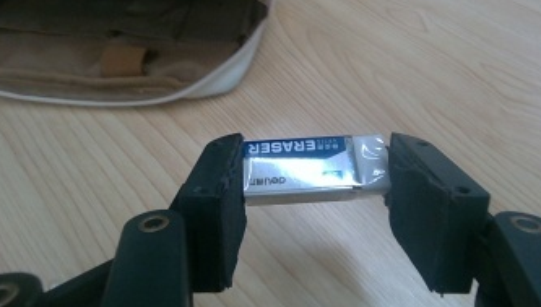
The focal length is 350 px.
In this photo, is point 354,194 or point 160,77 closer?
point 354,194

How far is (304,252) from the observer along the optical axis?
155 mm

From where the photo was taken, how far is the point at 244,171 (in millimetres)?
90

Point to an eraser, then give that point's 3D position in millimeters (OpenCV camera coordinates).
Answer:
(311, 169), at (10, 4, 90)

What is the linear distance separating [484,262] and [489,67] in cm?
16.7

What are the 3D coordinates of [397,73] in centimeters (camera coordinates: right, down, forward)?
(7.3, -4.6, 19.9)

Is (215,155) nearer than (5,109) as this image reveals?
Yes

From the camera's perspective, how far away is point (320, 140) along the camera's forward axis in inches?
3.71

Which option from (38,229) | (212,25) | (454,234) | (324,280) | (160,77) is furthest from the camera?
(212,25)

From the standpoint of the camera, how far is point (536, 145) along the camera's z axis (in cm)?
16.8

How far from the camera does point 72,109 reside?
8.24 inches

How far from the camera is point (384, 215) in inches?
6.27

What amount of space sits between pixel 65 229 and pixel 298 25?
17.5 centimetres

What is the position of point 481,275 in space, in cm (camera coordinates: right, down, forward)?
(4.2, 2.4, 6.9)

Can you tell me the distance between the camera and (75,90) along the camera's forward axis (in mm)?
206

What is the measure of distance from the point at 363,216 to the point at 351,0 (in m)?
0.152

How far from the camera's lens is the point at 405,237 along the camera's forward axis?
0.285ft

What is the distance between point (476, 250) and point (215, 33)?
0.617 ft
